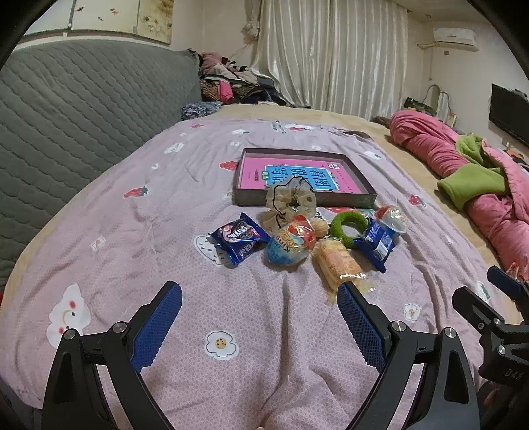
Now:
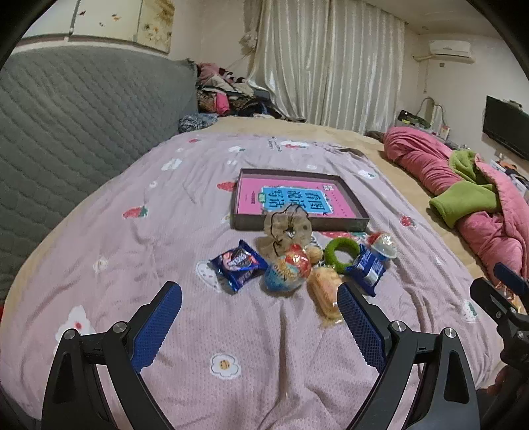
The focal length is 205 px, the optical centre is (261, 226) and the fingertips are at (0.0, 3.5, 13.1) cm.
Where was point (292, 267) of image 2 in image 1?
[296, 237]
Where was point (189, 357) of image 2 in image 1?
[182, 335]
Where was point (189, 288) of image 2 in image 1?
[187, 261]
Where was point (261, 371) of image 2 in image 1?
[261, 351]
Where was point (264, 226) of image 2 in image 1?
[267, 199]
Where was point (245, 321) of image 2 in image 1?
[245, 295]
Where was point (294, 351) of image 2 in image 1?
[297, 328]
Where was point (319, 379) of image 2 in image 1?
[325, 360]
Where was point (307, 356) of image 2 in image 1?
[312, 334]
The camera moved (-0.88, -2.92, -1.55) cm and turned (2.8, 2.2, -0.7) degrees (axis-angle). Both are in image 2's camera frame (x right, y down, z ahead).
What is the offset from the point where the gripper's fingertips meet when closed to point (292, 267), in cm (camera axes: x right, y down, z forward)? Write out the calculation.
In image 1: (296, 237)
Lens distortion: small
Without the rotation = (296, 237) rotated by (-2.8, -2.2, 0.7) degrees = (288, 247)
Parallax in y = 247 − 267 = -20 px
Pixels from centre = 247 − 226 = 21 px
Depth = (focal length × move down − pixels from centre × move ahead) / parallax = (205 × (-2.92) − 21 × (-1.55)) / (-20) = (-598.6 − (-32.55)) / (-20) = -566.05 / (-20) = 28.3 cm
Right of the camera = (x − centre x) × depth / focal length = (292 − 261) × 28.3 / 205 = 4.3 cm
Down from the camera = (y − centre y) × depth / focal length = (267 − 226) × 28.3 / 205 = 5.7 cm
From the fingertips = (right, down, depth) − fingertips = (4.3, 5.7, 28.3) − (0.0, 3.5, 13.1) = (4.3, 2.2, 15.2) cm
If I closed now, would that point be between the fingertips? no
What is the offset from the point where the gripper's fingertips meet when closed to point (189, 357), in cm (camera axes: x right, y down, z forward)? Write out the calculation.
In image 1: (182, 335)
Lens distortion: too large to triangulate
Estimated depth ≈ 19.7 cm
Right of the camera ≈ -8.6 cm
Down from the camera ≈ 15.6 cm
From the fingertips = (right, down, depth) − fingertips = (-8.6, 15.6, 19.7) − (0.0, 3.5, 13.1) = (-8.6, 12.1, 6.6) cm
If I closed now, would that point be between the fingertips? no
